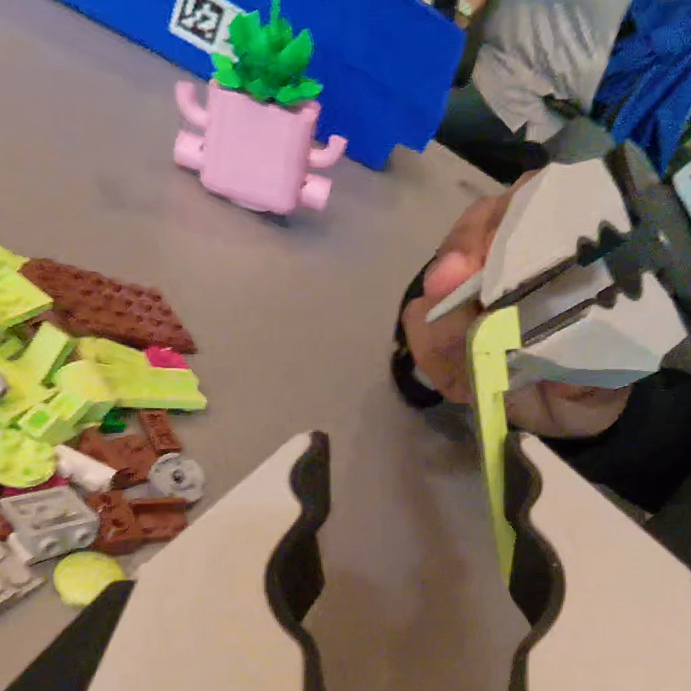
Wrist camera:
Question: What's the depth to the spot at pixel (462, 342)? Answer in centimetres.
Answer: Looks like 25.5 centimetres.

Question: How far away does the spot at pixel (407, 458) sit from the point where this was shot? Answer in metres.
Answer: Looks like 0.276 metres.

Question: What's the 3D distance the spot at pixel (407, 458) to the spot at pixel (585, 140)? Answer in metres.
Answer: Best guess: 0.130 metres.

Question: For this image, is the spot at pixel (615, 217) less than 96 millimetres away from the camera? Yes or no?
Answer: no

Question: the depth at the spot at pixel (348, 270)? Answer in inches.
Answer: I'd say 15.1 inches.

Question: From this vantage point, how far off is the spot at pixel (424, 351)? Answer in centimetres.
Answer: 26.5 centimetres from the camera.

